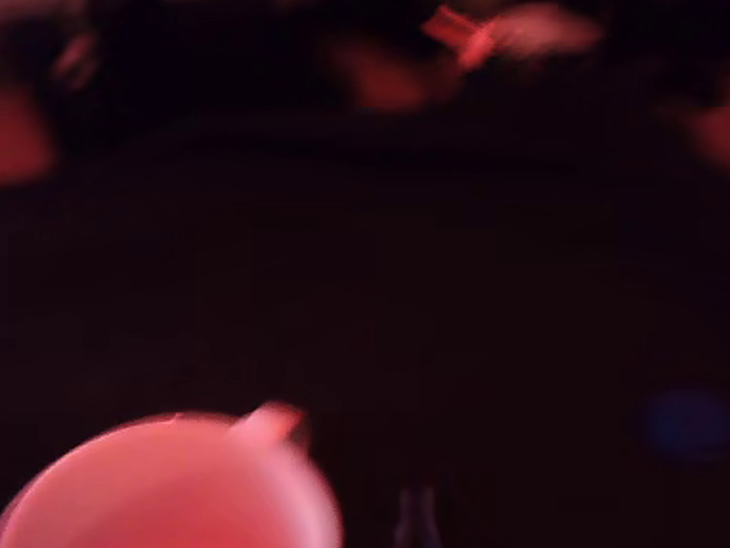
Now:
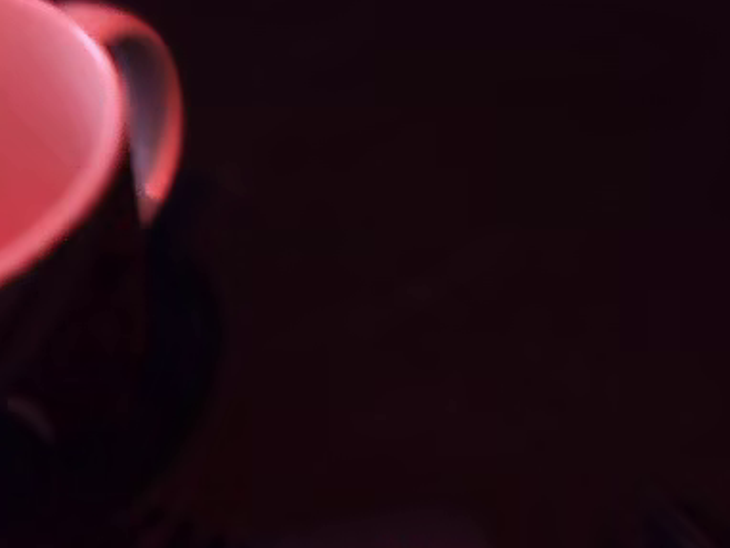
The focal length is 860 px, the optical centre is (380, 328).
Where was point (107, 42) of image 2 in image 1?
[282, 438]
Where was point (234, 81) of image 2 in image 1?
[298, 383]
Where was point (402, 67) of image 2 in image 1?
[412, 363]
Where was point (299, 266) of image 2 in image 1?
[371, 533]
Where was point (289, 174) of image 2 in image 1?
[351, 459]
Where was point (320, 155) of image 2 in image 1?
[368, 442]
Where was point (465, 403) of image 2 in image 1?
out of view
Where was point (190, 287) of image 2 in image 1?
out of view
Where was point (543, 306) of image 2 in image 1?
out of view
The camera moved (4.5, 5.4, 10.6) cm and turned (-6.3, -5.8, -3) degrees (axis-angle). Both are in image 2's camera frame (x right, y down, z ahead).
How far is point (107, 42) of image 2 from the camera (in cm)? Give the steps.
Same point in image 1: (282, 438)
Lens distortion: small
Corrected for the turn = (282, 438) rotated by (6.3, 5.8, 3) degrees = (367, 339)
Disparity in y = 339 - 42 = 297 px
Pixels from centre = 339 - 328 = 11 px
Depth = (focal length * move down - pixels from centre * move ahead) / disparity = (860 * 5.4 - 11 * 10.6) / 297 = (4644 - 116.6) / 297 = 4527.4 / 297 = 15.2 cm
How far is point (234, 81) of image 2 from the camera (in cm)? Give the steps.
Same point in image 1: (298, 383)
Lens distortion: small
Corrected for the turn = (298, 383) rotated by (6.3, 5.8, 3) degrees = (385, 286)
Disparity in y = 286 - 81 = 205 px
Pixels from centre = 286 - 328 = -42 px
Depth = (focal length * move down - pixels from centre * move ahead) / disparity = (860 * 5.4 - (-42) * 10.6) / 205 = (4644 - (-445.2)) / 205 = 5089.2 / 205 = 24.8 cm
